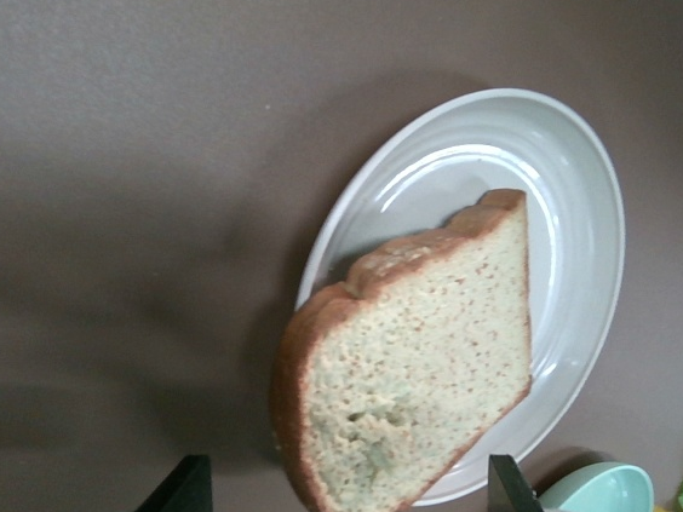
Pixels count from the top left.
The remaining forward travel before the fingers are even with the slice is 0.8 in.
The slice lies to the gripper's right.
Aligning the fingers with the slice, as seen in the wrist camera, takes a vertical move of 1.3 in up.
